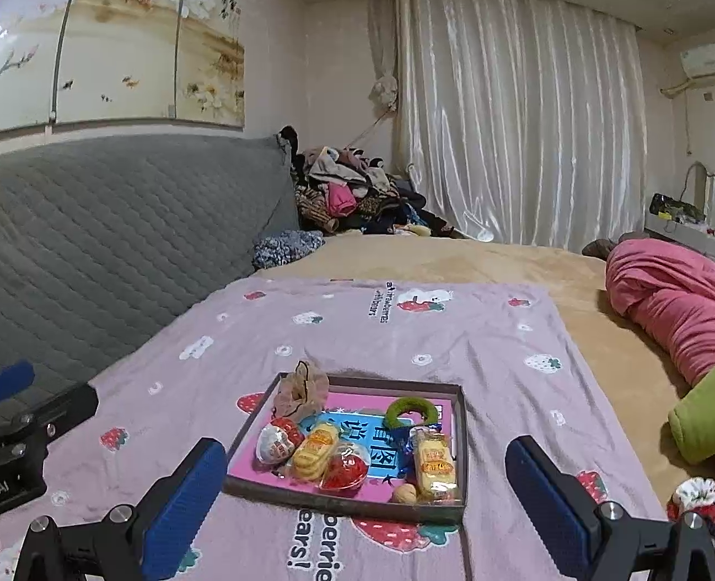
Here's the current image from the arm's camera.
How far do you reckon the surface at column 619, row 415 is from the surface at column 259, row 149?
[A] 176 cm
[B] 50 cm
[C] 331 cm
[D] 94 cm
[A]
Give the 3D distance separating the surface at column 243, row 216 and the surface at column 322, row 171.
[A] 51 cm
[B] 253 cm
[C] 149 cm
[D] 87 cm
[D]
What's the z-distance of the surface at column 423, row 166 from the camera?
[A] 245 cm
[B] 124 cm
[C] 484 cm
[A]
